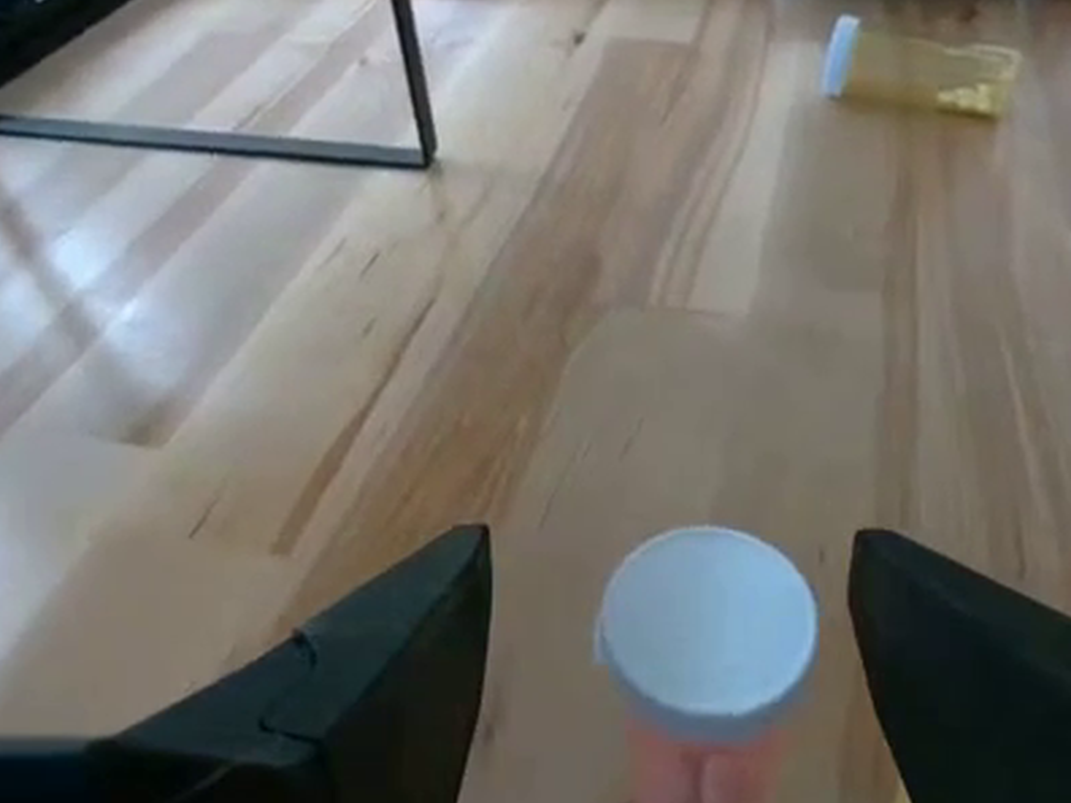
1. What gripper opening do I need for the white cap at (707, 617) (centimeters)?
Somewhere near 2.5 cm.
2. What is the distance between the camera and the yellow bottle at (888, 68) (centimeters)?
31.1 cm or so.
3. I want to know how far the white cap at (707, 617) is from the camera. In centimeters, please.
Around 10.4 cm.
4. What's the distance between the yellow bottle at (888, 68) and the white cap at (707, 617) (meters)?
About 0.270 m, straight-line.
